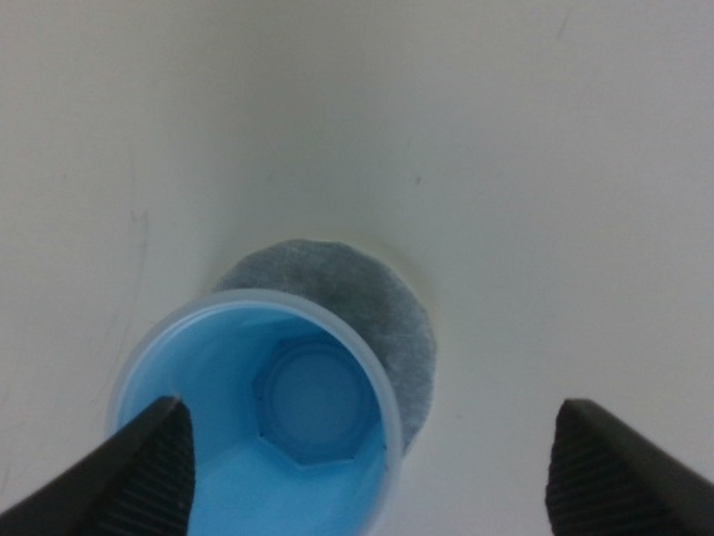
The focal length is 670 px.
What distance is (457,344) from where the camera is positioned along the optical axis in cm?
22.9

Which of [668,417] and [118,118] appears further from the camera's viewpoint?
[118,118]

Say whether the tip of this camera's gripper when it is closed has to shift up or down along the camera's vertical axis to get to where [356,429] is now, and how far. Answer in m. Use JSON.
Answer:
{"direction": "down", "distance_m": 0.023}

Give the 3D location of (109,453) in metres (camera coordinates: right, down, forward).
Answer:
(-0.034, 0.026, 0.093)

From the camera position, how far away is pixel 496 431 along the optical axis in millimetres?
228

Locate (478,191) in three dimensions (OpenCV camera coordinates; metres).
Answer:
(0.041, -0.026, 0.228)

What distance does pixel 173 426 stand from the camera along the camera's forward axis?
0.105 metres

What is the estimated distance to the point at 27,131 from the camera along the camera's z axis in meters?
0.257

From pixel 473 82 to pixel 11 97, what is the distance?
0.176 meters

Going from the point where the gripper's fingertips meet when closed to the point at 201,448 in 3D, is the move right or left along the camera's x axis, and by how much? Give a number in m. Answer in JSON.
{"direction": "left", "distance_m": 0.054}

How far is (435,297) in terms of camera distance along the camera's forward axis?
9.05 inches

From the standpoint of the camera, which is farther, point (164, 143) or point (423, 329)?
point (164, 143)

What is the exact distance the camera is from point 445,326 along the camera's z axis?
0.751 feet

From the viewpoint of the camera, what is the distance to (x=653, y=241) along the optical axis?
0.220m

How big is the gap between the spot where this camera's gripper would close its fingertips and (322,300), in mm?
112

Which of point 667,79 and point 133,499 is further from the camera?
point 667,79

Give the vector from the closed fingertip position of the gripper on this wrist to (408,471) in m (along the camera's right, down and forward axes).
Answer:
(0.015, 0.038, 0.111)

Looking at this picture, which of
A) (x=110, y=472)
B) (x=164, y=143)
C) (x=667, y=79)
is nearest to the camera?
(x=110, y=472)

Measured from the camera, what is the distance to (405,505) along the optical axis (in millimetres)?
230

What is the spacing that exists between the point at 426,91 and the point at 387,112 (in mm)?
15

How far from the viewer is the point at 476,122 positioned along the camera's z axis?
22.8 cm

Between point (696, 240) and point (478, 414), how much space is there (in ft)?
0.294

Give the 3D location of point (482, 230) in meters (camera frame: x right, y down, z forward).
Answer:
(0.042, -0.013, 0.227)

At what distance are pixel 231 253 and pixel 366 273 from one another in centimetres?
5.2

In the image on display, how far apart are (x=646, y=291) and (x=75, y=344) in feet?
0.670

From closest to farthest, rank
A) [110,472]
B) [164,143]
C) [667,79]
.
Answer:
[110,472], [667,79], [164,143]

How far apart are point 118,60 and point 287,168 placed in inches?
3.08
